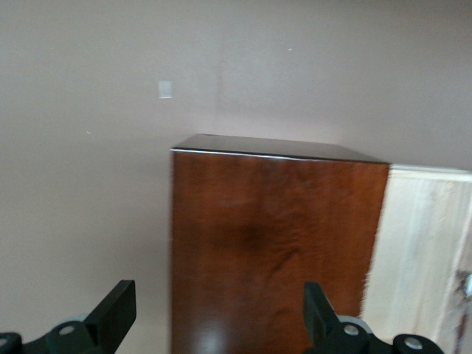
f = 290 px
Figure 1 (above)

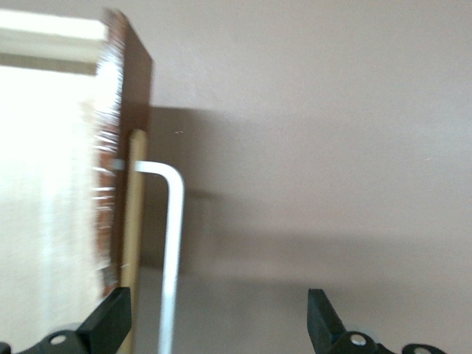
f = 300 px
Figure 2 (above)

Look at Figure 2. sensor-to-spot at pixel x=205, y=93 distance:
33 centimeters
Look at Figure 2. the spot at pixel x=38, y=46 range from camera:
20 centimeters
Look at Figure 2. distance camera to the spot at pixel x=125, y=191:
20 centimeters
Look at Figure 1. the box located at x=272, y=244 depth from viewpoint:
35 centimeters
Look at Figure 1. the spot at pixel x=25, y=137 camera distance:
53 centimeters
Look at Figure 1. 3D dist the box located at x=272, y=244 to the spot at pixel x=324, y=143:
25 centimeters
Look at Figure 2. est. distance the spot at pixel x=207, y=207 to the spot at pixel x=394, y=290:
23 centimeters
